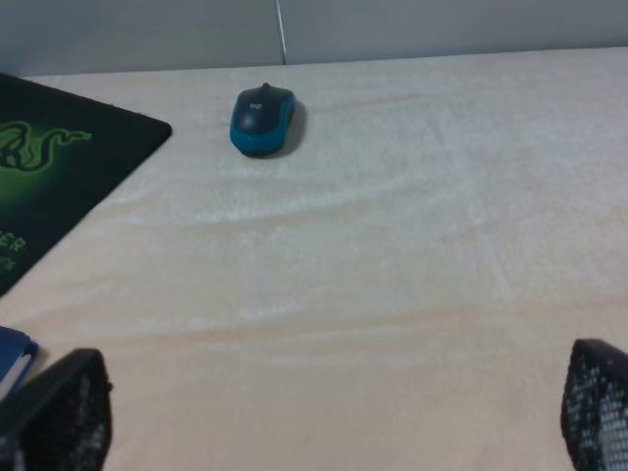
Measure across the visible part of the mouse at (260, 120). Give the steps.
Actual size ≈ 5.4 cm
Edges: (232, 112), (287, 128)
Apparent size = √((287 − 232)² + (128 − 112)²) = 57 px
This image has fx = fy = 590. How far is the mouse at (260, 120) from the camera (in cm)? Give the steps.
Distance from the camera = focal length × actual size ÷ apparent size = 590 × 5.4 ÷ 57 = 55.9 cm
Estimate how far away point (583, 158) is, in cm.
52.4
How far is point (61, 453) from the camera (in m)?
0.10
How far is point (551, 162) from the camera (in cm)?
52.5
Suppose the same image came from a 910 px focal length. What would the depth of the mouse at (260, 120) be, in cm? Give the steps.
Distance from the camera = focal length × actual size ÷ apparent size = 910 × 5.4 ÷ 57 = 86.2 cm
